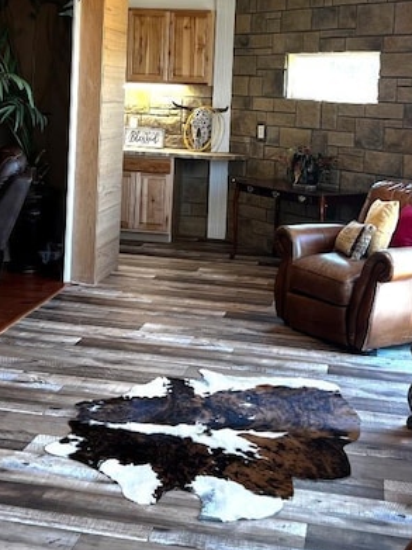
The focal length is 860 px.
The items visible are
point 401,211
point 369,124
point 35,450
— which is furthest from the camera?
point 369,124

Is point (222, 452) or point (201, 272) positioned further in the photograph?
point (201, 272)

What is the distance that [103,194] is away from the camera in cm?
627

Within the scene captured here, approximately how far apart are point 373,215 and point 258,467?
233 cm

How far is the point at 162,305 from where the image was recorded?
19.5 ft

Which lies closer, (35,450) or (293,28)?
(35,450)

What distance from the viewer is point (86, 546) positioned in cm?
285

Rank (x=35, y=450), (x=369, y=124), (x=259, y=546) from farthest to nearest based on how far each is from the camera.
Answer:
(x=369, y=124) → (x=35, y=450) → (x=259, y=546)

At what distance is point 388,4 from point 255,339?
309 cm

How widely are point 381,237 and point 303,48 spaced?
2.87m

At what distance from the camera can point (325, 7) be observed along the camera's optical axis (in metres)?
7.21

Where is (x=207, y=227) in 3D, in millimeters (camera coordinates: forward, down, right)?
(8450, -475, 13)

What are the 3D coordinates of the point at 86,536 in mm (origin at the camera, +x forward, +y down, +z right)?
(2905, 840, -390)

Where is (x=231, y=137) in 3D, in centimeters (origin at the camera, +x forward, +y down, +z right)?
(829, -134, 25)

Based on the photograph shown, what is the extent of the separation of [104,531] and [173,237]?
5669 millimetres

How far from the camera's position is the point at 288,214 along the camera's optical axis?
25.4 ft

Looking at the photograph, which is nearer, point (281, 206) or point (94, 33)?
point (94, 33)

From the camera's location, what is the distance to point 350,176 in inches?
280

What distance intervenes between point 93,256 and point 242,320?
4.17 ft

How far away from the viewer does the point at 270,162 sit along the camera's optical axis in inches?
312

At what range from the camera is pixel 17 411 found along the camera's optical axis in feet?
12.8

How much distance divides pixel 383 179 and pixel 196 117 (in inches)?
87.9

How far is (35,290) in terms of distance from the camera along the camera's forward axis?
20.2 ft
